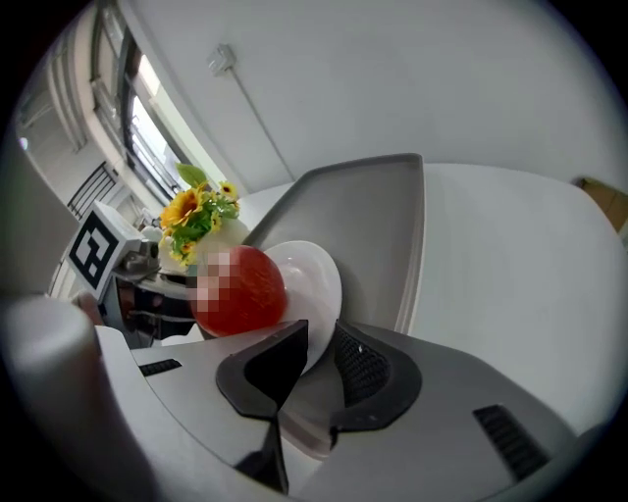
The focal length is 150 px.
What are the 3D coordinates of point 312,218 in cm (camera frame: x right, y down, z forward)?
(-0.9, -4.9, 23.2)

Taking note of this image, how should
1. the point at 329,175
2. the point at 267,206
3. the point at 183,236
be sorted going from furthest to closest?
1. the point at 267,206
2. the point at 329,175
3. the point at 183,236

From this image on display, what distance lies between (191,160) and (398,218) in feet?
6.02

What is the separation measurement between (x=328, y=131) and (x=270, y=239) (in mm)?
363

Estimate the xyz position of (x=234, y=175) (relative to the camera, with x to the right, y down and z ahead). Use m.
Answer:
(-0.417, -0.365, 0.631)

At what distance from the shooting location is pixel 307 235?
0.689 ft

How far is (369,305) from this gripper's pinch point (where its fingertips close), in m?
0.05

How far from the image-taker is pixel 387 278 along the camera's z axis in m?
0.12

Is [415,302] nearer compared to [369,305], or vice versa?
[415,302]

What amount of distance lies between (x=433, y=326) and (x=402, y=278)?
0.05m

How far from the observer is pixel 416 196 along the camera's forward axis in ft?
0.54

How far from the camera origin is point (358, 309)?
0.396 ft

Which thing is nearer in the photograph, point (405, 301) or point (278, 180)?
point (405, 301)

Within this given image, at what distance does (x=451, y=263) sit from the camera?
0.382 ft

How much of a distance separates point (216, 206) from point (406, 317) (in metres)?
0.29

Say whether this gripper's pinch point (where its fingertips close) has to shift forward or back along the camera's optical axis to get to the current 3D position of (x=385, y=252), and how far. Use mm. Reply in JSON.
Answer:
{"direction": "forward", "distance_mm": 36}

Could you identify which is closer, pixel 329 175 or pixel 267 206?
pixel 329 175

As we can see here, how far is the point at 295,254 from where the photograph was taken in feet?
0.54

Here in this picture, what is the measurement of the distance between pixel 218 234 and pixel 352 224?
24.6 centimetres

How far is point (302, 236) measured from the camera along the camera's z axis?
214 mm

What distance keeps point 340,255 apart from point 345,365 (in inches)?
4.25

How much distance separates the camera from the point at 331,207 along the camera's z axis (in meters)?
0.23

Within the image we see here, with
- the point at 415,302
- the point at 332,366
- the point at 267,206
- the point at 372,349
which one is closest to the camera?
the point at 372,349

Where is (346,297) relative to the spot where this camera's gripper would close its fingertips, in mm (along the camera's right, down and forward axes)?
(33, -8, 25)

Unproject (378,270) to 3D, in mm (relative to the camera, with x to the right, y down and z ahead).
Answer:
(57, 20, 134)

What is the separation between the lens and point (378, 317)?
0.358 ft

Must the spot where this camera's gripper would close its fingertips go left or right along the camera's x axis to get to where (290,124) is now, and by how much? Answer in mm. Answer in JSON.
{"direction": "left", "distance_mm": 79}
